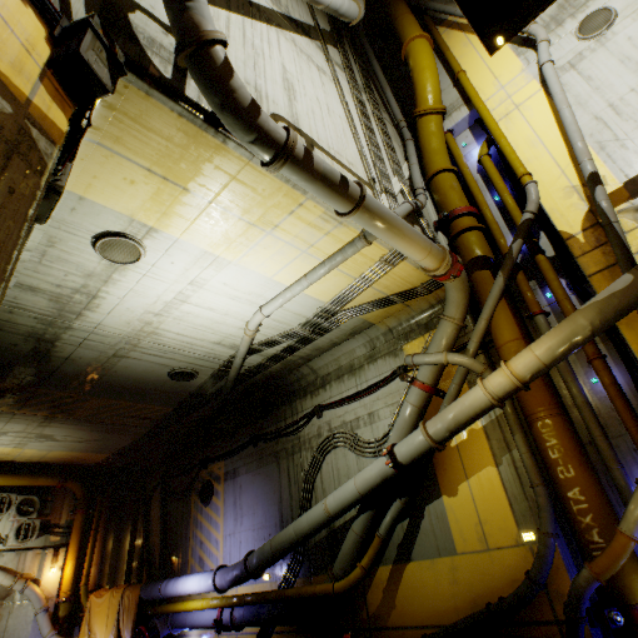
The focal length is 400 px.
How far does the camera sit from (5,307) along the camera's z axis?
8.11 metres

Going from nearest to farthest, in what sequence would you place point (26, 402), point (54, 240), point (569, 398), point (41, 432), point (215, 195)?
point (215, 195) → point (54, 240) → point (569, 398) → point (26, 402) → point (41, 432)

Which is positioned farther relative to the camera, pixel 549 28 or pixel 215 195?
pixel 549 28

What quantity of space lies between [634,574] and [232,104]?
8577 mm

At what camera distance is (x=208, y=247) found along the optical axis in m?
7.30

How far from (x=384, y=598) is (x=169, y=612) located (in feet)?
23.9

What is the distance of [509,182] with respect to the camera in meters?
9.81

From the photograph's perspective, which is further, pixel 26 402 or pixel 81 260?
pixel 26 402

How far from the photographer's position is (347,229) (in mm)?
7327

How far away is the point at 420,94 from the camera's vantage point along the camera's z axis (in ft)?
35.7

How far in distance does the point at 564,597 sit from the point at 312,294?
22.5ft

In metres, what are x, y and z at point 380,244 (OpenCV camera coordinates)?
(1.23, -1.51, 7.81)

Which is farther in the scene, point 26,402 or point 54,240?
point 26,402

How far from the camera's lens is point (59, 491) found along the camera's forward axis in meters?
17.7

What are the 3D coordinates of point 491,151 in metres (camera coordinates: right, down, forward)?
(4.66, -4.55, 10.44)

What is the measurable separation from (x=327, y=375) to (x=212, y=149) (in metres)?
7.79

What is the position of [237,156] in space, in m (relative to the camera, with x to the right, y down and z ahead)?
(-1.20, -2.40, 5.72)

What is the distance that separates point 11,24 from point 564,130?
993cm

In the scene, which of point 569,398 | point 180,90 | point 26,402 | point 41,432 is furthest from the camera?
point 41,432

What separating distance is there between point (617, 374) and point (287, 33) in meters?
10.1

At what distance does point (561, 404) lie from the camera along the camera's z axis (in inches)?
290

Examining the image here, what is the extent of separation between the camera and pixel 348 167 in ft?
25.8

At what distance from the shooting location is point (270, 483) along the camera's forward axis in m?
12.4
